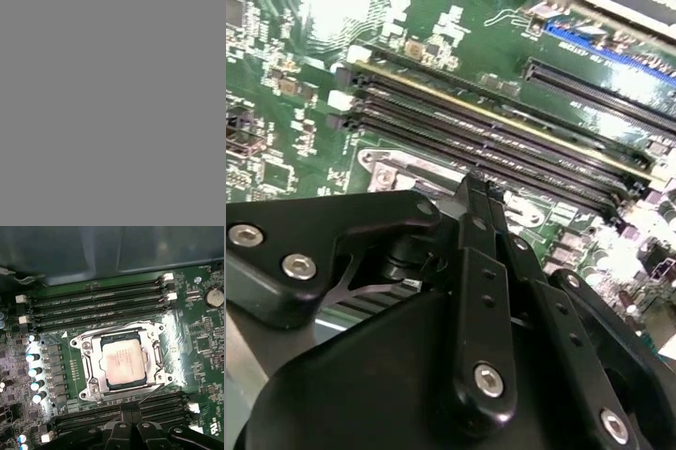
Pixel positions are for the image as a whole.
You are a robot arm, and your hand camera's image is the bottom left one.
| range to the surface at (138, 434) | 0.104 m |
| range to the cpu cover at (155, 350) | 0.194 m |
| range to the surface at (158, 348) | 0.195 m |
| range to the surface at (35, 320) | 0.188 m |
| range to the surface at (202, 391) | 0.199 m |
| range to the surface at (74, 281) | 0.198 m |
